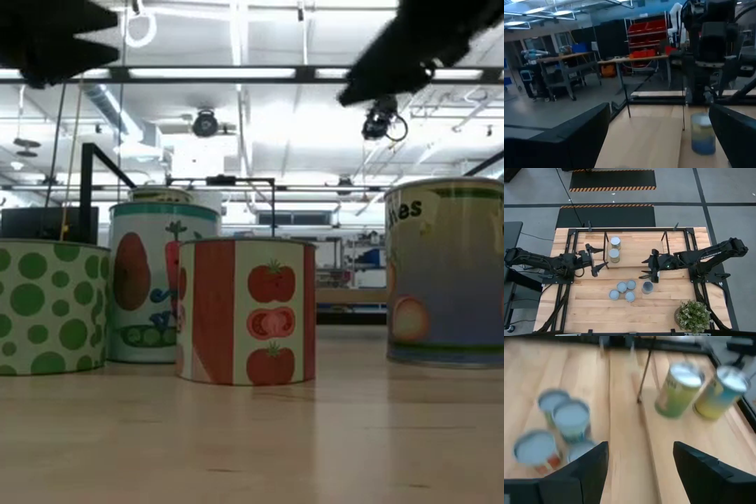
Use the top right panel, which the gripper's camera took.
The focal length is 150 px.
Straight-line range from the fingertips to the blue-and-yellow can @ 703,135: 32.8 cm.
